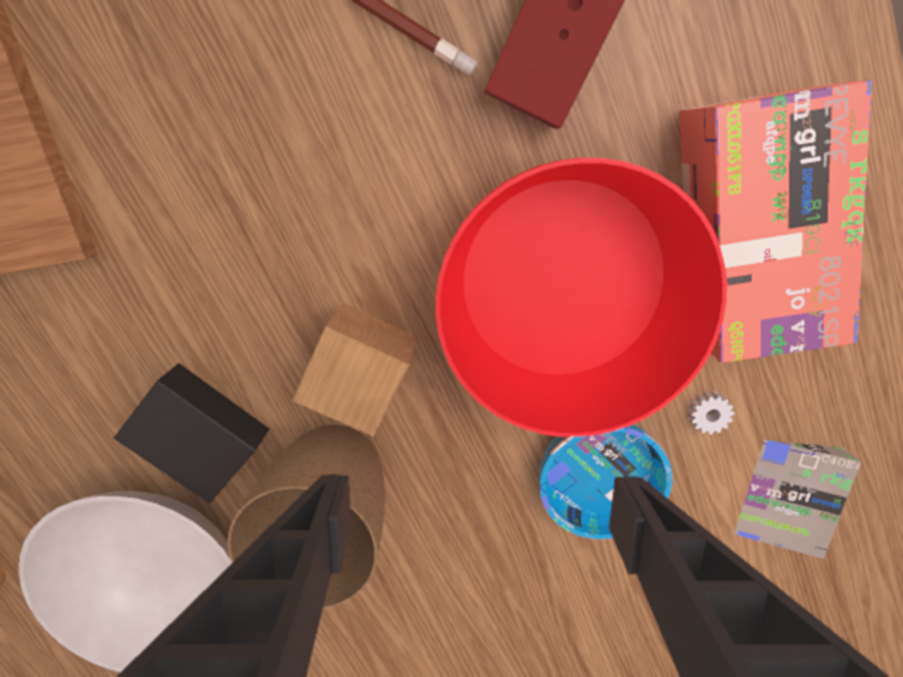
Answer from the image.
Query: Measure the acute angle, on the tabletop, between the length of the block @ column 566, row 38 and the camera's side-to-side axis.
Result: 65°.
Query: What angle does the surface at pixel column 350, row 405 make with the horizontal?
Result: 0°.
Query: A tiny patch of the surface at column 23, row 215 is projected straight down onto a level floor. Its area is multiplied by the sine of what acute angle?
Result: 90°.
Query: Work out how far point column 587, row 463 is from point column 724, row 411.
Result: 0.090 m.
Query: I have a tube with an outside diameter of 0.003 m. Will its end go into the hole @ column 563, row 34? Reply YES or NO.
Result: YES.
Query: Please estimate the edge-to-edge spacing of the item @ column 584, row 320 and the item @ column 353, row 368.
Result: 0.022 m.
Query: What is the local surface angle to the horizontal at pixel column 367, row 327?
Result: 90°.
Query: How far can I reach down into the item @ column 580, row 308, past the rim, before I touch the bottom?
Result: 0.053 m.
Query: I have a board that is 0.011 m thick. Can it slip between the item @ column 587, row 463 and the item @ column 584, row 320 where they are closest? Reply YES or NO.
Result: YES.
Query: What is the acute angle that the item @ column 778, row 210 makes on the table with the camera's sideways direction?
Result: 80°.
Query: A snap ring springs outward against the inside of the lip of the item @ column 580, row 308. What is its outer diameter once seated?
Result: 0.139 m.
